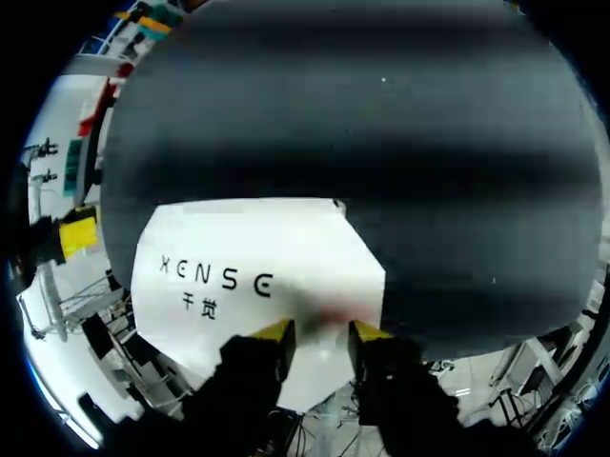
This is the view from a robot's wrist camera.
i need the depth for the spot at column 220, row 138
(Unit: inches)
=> 6.9
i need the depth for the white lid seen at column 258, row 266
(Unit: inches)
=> 5.8
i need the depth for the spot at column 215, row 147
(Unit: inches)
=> 7.0
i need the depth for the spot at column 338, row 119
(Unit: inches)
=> 5.7
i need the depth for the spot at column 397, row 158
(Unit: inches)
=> 5.6
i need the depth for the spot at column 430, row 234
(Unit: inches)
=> 5.8
